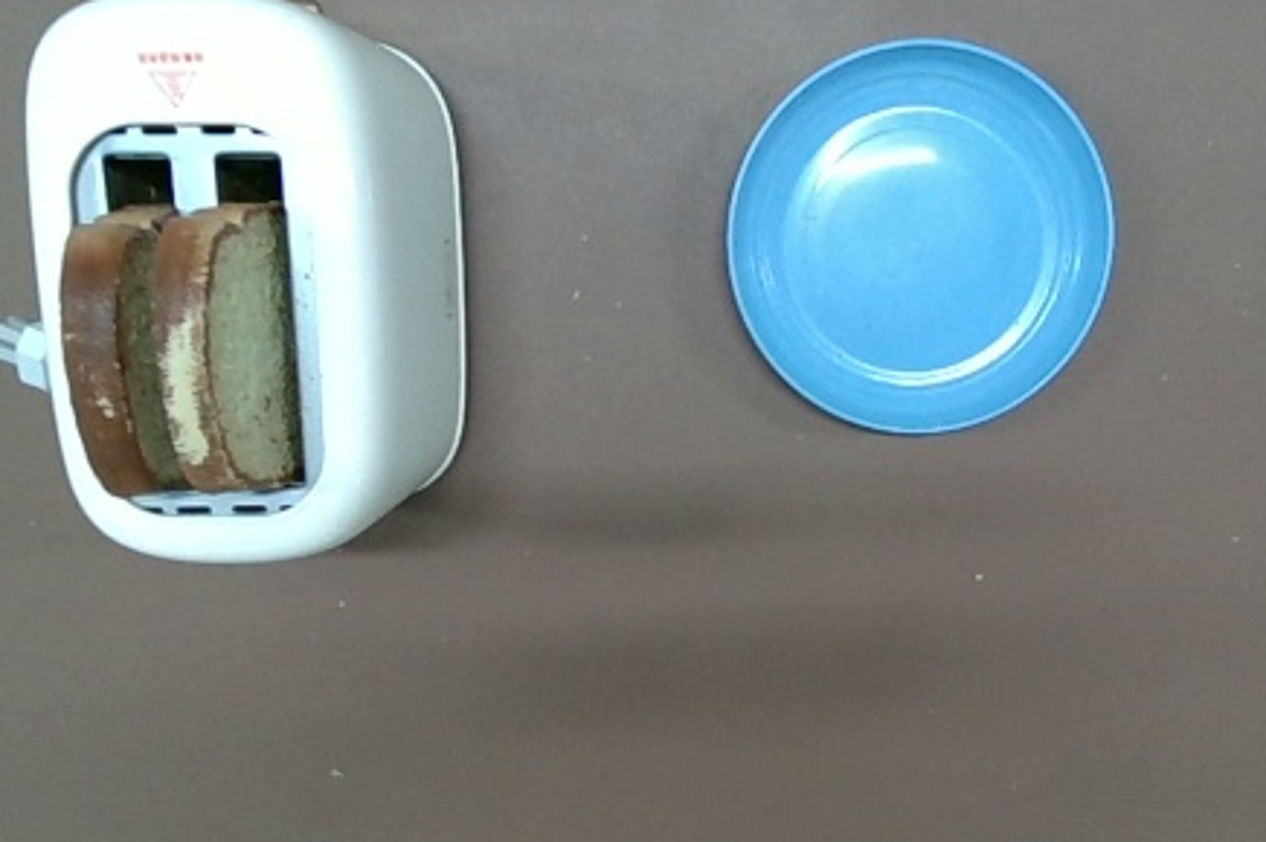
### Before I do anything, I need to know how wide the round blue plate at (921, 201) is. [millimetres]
197 millimetres

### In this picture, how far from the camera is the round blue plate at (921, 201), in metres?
0.585 metres

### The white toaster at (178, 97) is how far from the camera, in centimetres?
41.5 centimetres

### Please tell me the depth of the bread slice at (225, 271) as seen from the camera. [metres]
0.390 metres

